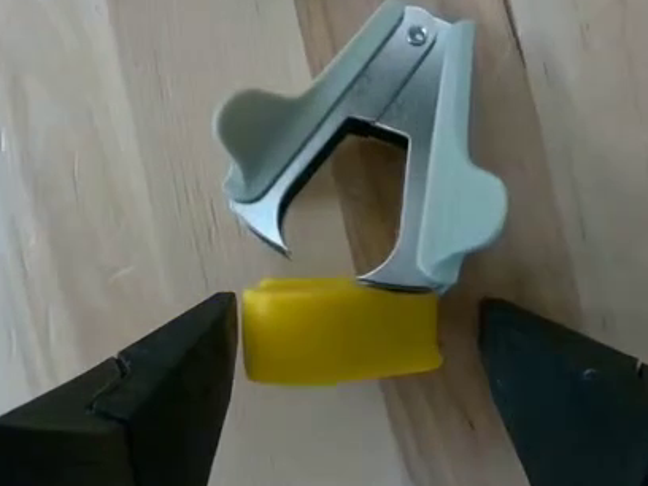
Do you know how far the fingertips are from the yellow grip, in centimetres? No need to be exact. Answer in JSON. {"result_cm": 2}
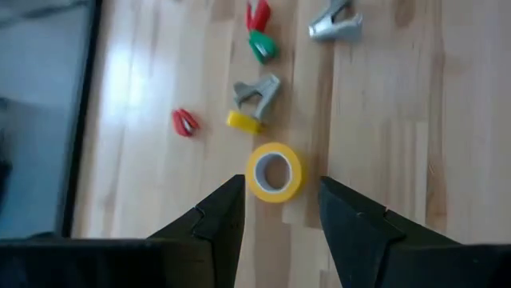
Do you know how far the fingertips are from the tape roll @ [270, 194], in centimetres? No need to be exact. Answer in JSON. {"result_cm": 16}
